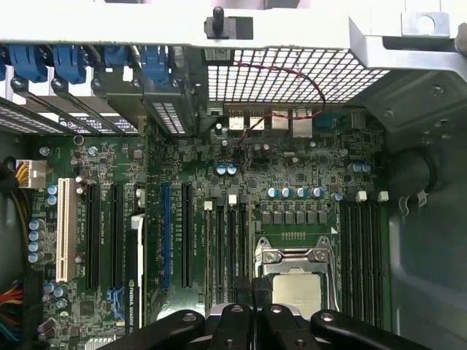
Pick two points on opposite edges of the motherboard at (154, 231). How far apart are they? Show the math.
Real size ~ 31.4 cm
Opposite edges: (30, 241), (384, 213)
Size in pixels = sqrt((384 - 30)**2 + (241 - 213)**2) = 355 px
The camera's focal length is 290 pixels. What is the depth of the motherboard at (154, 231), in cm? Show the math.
Depth = focal length * real size / size in pixels = 290 * 31.4 / 355 = 25.7 cm
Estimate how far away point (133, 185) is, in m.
0.256
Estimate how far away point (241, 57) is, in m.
0.146
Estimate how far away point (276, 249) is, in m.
0.257
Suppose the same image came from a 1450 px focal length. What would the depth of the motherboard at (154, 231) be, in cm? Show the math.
Depth = focal length * real size / size in pixels = 1450 * 31.4 / 355 = 128.3 cm
